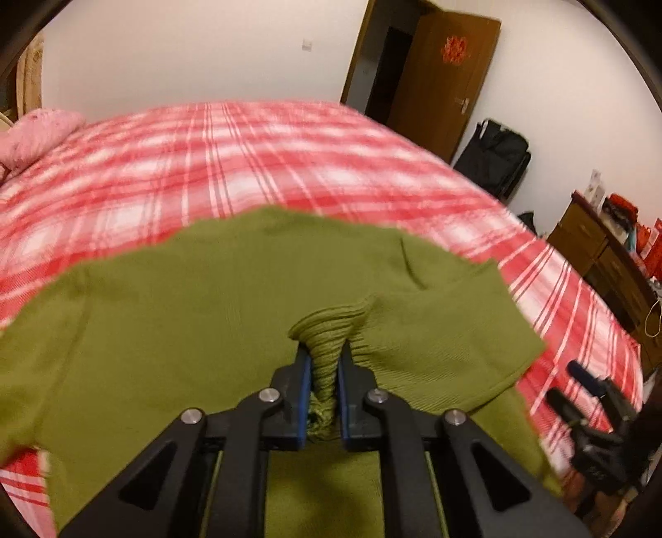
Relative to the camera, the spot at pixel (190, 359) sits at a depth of 6 inches.
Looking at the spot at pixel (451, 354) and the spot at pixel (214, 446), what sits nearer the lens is the spot at pixel (214, 446).
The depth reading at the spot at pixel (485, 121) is 59 inches.
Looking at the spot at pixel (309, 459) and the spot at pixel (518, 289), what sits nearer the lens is the spot at pixel (309, 459).
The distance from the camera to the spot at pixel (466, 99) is 60 inches.
